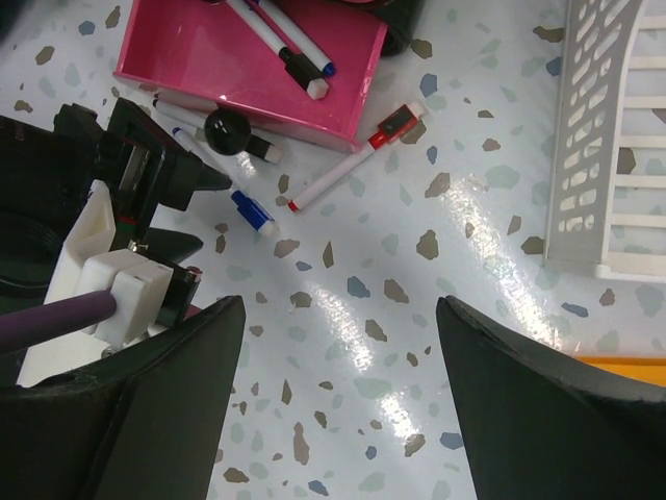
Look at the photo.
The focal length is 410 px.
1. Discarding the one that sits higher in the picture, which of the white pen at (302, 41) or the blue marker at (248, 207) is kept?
The blue marker.
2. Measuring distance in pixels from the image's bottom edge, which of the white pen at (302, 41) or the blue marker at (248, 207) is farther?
The white pen.
